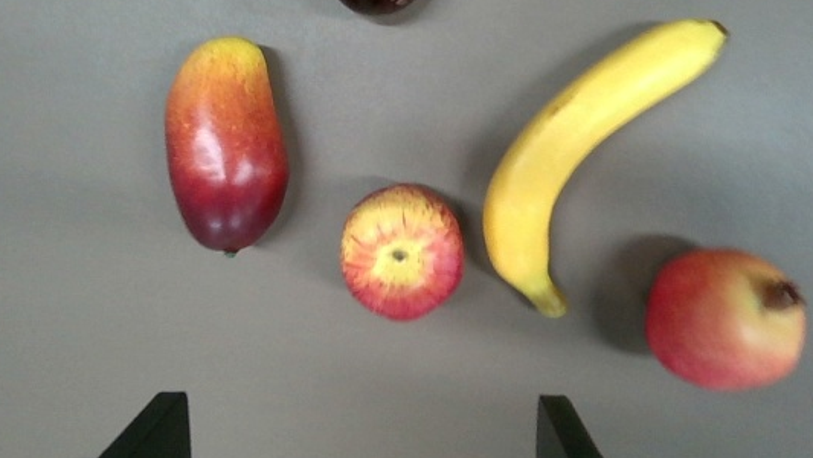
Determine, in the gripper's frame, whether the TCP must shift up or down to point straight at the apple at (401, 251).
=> For pointing at the apple at (401, 251), the required vertical shift in the gripper's frame is up.
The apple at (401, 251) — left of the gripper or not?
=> no
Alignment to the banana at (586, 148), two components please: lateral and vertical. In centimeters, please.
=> 11.3 centimetres to the right and 7.8 centimetres up in the gripper frame.
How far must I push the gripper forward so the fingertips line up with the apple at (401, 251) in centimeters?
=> Close to 15.2 centimetres.
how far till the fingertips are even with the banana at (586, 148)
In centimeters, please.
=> It's 16.9 centimetres.
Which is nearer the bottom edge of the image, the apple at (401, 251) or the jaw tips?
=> The jaw tips are closer to the bottom edge than the apple at (401, 251).
